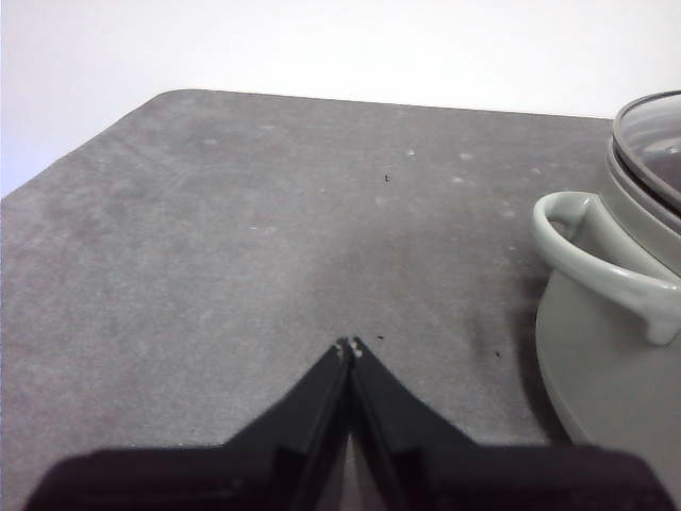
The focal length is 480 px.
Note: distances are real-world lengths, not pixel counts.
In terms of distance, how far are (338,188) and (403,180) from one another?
7.4 cm

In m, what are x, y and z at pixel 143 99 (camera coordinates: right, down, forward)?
(-0.321, -0.245, 0.759)

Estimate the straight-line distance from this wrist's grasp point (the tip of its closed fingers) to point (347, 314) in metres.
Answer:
0.192

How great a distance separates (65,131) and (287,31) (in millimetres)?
404

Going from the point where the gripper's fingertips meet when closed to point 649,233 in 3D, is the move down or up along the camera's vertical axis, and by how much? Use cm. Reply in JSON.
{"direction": "up", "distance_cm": 3.5}

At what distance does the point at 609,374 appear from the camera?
20.1cm

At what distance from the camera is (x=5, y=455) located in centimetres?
22.7

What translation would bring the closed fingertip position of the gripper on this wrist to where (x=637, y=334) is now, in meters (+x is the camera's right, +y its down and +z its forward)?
(0.109, 0.003, 0.051)

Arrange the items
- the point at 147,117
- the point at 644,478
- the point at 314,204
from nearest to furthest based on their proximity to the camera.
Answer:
the point at 644,478 < the point at 314,204 < the point at 147,117

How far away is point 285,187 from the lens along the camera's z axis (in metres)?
0.481

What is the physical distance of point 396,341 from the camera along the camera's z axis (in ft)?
1.001

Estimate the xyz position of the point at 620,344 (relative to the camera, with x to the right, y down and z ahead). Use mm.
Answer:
(108, 35, 193)

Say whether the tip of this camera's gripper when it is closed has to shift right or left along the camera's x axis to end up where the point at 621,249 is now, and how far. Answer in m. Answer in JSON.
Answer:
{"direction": "right", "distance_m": 0.104}

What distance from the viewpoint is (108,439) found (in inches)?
9.34

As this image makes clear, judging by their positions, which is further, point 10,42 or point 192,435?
point 10,42

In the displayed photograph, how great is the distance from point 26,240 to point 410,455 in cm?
41.1

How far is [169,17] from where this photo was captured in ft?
2.280

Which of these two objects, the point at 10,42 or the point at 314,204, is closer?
the point at 314,204

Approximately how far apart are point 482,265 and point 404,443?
32.0cm

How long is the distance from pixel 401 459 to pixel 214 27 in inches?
29.63

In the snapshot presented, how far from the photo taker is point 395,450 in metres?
0.074

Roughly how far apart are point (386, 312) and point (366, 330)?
0.024 meters

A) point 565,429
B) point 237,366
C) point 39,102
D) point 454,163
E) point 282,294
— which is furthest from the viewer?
point 39,102

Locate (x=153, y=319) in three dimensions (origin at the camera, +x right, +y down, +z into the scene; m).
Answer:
(-0.124, 0.041, 0.310)

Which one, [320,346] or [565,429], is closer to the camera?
[565,429]

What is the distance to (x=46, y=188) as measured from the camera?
1.485 feet

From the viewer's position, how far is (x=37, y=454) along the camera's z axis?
0.229 m
